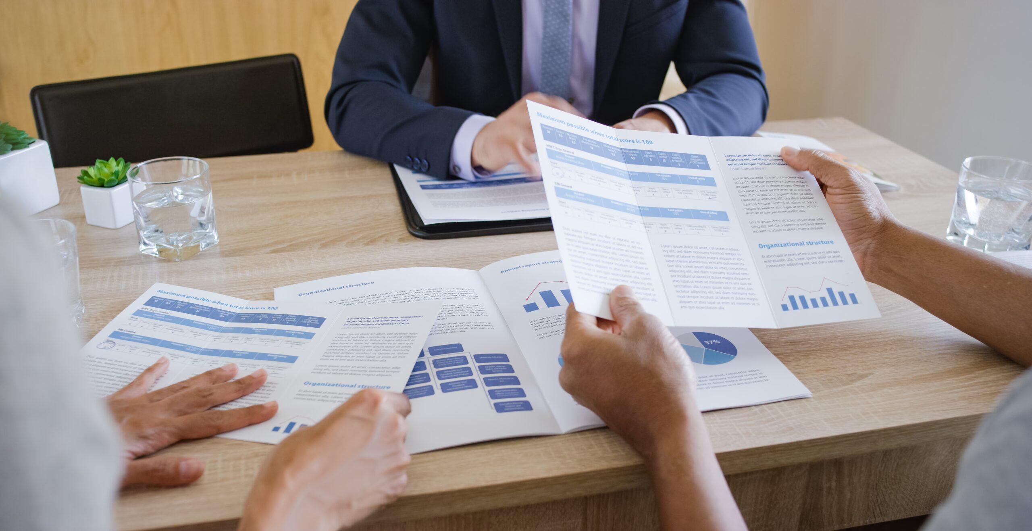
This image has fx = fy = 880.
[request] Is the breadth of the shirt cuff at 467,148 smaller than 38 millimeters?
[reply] no
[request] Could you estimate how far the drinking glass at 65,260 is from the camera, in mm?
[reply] Estimated at 676 millimeters.
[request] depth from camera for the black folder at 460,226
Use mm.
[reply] Roughly 851 millimeters.
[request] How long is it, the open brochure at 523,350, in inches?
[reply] Approximately 15.8 inches.
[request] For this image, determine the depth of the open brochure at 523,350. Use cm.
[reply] Roughly 65.7 centimeters.
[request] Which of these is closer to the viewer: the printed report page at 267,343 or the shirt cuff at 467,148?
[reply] the printed report page
